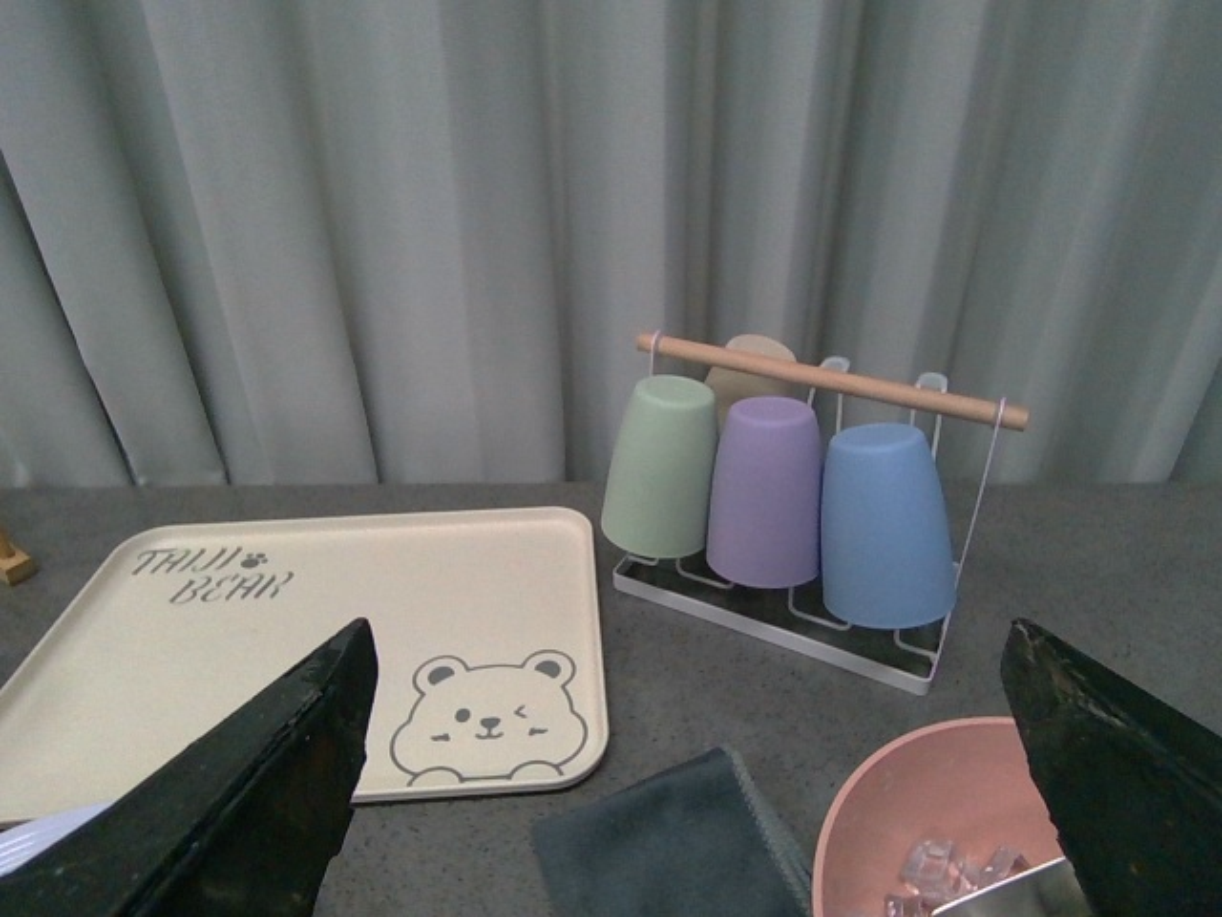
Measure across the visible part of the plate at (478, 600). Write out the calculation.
Actual size ≈ 38.2 cm
Edges: (13, 679), (600, 644)
Size in pixels = sqrt((600 - 13)^2 + (679 - 644)^2) = 588 px
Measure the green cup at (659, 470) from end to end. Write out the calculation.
Actual size ≈ 12.1 cm
Edges: (650, 557), (671, 375)
Size in pixels = sqrt((671 - 650)^2 + (557 - 375)^2) = 183 px
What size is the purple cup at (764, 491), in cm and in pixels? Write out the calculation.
Actual size ≈ 11.7 cm
Edges: (762, 587), (767, 396)
Size in pixels = sqrt((767 - 762)^2 + (587 - 396)^2) = 191 px
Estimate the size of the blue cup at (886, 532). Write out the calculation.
Actual size ≈ 11.6 cm
Edges: (881, 425), (891, 627)
Size in pixels = sqrt((891 - 881)^2 + (627 - 425)^2) = 202 px
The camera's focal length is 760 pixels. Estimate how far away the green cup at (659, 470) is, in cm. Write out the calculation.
Depth = focal length * actual size / size in pixels = 760 * 12.1 / 183 = 50.3 cm
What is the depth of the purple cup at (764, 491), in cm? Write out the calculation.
Depth = focal length * actual size / size in pixels = 760 * 11.7 / 191 = 46.6 cm
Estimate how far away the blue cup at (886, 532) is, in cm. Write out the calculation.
Depth = focal length * actual size / size in pixels = 760 * 11.6 / 202 = 43.6 cm
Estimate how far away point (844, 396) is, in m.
0.507
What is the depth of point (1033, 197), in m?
0.606
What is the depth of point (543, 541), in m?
0.617
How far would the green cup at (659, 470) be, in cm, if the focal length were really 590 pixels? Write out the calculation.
Depth = focal length * actual size / size in pixels = 590 * 12.1 / 183 = 39.0 cm
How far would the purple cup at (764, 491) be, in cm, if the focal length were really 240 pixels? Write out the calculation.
Depth = focal length * actual size / size in pixels = 240 * 11.7 / 191 = 14.7 cm
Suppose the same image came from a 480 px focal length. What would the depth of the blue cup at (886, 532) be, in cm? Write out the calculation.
Depth = focal length * actual size / size in pixels = 480 * 11.6 / 202 = 27.6 cm
